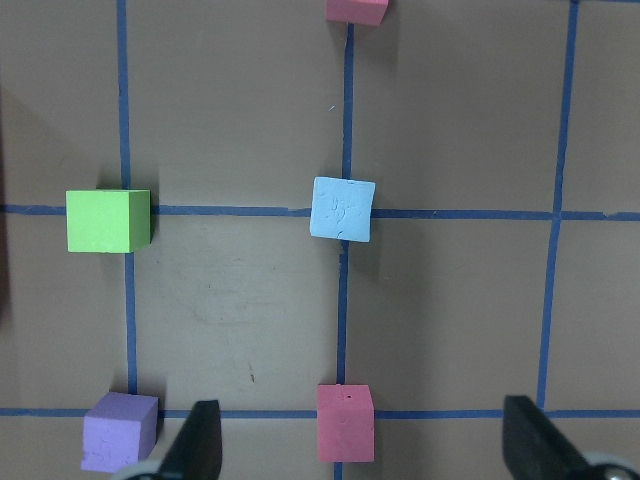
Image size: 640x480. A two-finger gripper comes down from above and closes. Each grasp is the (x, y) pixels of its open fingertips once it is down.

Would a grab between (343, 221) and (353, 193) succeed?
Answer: No

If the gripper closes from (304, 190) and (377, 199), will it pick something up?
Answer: Yes

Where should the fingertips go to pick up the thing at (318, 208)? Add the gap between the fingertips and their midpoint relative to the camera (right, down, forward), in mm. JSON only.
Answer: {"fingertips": [[301, 203], [376, 209]], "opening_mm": 80, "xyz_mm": [12, -34, 496]}

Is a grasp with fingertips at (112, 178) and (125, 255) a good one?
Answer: Yes

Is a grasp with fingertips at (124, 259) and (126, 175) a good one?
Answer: Yes

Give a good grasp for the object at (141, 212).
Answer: [[111, 175], [114, 257]]

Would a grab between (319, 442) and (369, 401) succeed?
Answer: No

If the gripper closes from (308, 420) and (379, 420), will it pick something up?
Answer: Yes

